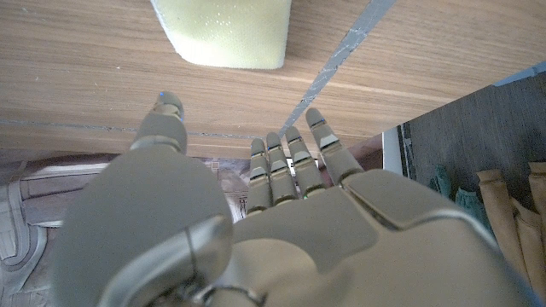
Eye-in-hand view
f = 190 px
(1) Between the surface at 397,65 and the surface at 488,133, which is further from where the shot was taken?
Solution: the surface at 488,133
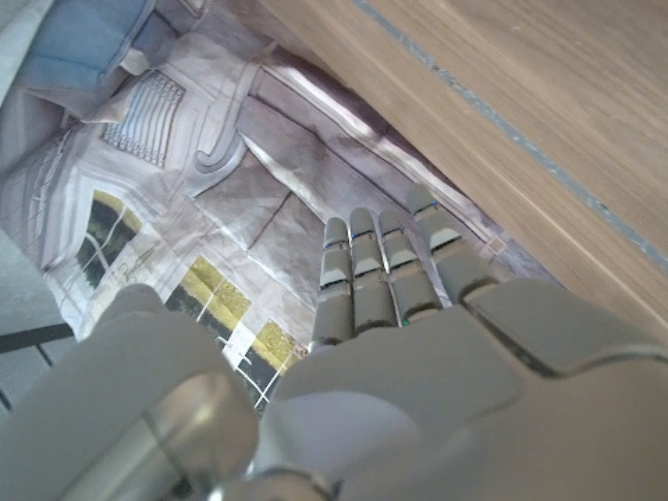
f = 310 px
(2) Between the surface at 128,191 and the surface at 291,274, which is further from where the shot was taken?
Solution: the surface at 128,191
